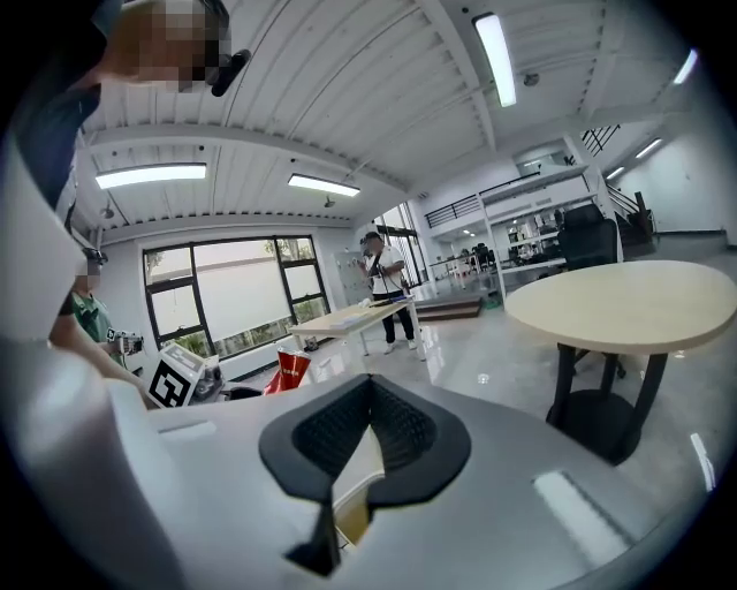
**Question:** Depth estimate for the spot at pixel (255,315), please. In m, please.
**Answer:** 3.01 metres

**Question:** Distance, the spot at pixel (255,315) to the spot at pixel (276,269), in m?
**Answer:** 1.08 metres

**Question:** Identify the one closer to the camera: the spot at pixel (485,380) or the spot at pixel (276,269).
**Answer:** The spot at pixel (485,380)

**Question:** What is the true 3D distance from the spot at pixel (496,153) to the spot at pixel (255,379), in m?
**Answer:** 5.63 metres

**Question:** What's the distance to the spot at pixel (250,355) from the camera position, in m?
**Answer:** 2.57 metres

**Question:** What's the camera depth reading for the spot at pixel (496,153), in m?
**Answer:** 2.20 metres

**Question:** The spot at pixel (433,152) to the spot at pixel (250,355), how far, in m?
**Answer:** 4.73 metres

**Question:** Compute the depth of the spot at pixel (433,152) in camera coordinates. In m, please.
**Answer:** 2.43 metres

